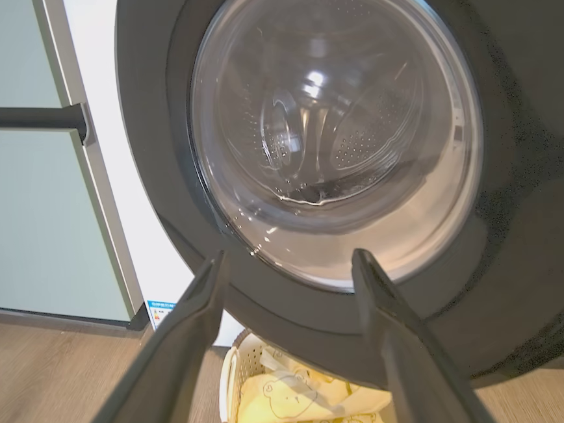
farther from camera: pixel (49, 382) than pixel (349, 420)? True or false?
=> true
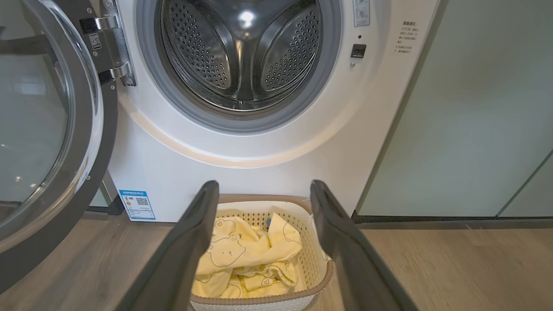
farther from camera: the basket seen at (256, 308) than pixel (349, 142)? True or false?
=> false
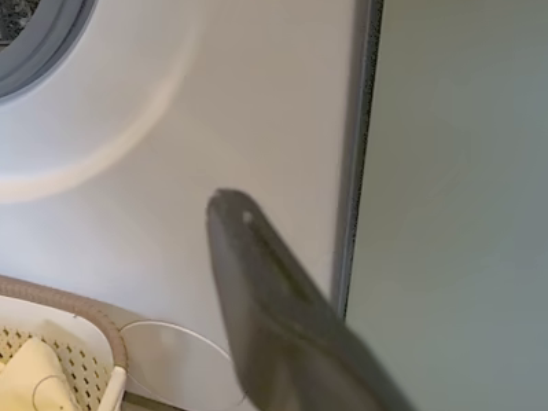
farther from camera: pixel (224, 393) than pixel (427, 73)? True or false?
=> true
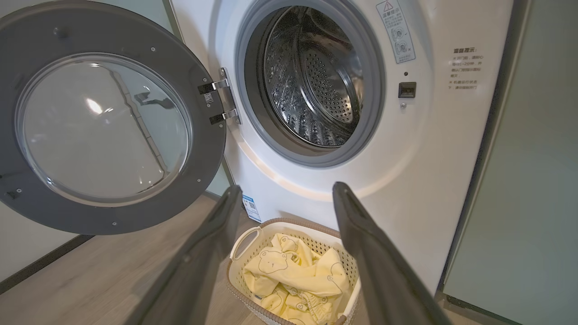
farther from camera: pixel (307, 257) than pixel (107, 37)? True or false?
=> true
